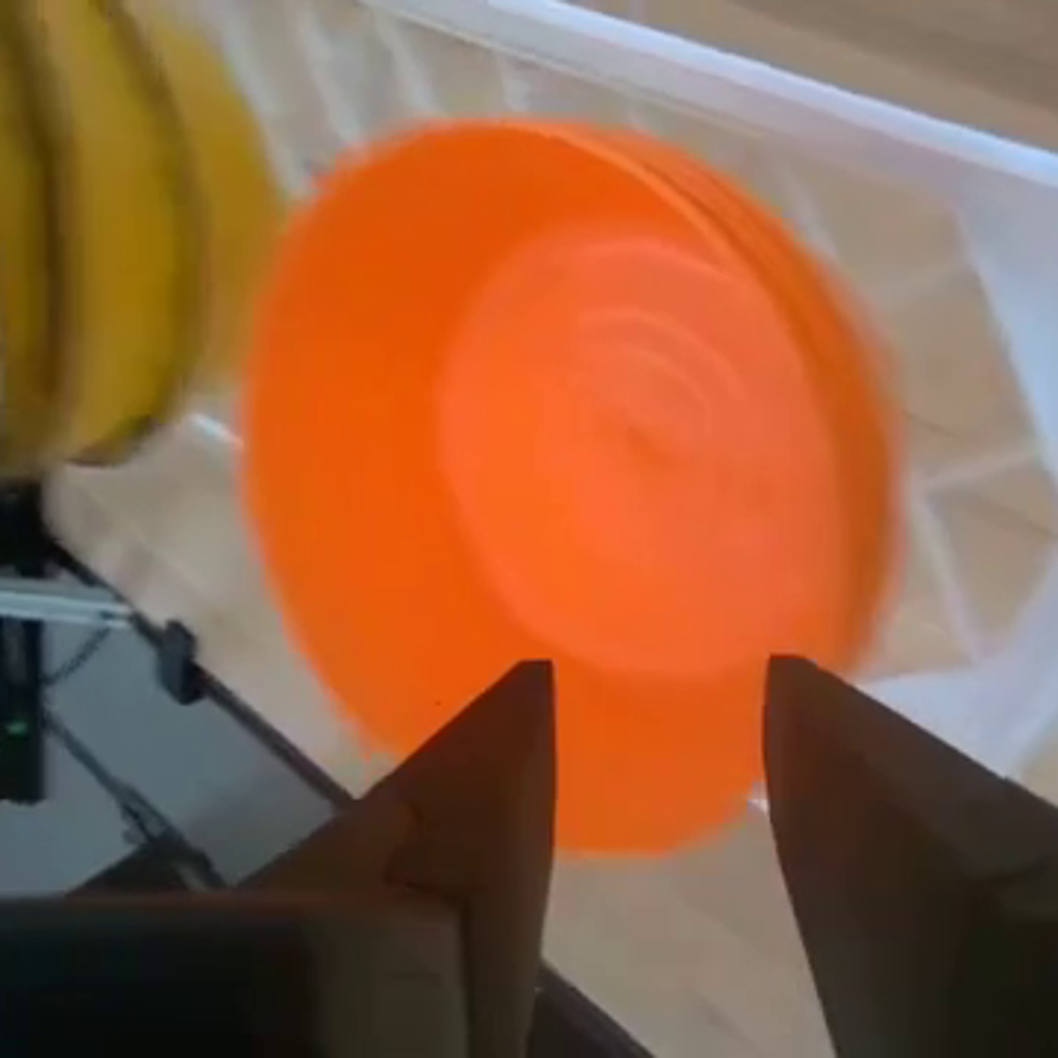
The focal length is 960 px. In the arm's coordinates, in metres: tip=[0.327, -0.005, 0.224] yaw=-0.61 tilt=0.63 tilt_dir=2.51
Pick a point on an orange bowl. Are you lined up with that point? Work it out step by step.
Orange bowl: at (565, 468)
Spot straight below the gripper: (923, 498)
Gap right in the picture ≈ -0.055 m
Gap up in the picture ≈ 0.005 m
Picture right, in the arm's axes = (cos(yaw), sin(yaw)) = (cos(-0.61), sin(-0.61)) = (0.820, -0.573)
Picture up, in the arm's axes = (-sin(yaw), cos(yaw)) = (0.573, 0.820)
Move = gap right × picture right + gap up × picture up = -0.055 × (0.820, -0.573) + 0.005 × (0.573, 0.820) = (-0.042, 0.036) m
New position = tip + move = (0.327, -0.005) + (-0.042, 0.036) = (0.285, 0.031) m
Length of the move = √((-0.042)² + 0.036²) = 0.055 m
Lined up (within 0.02 m)? 0.055 ≥ 0.02, so no
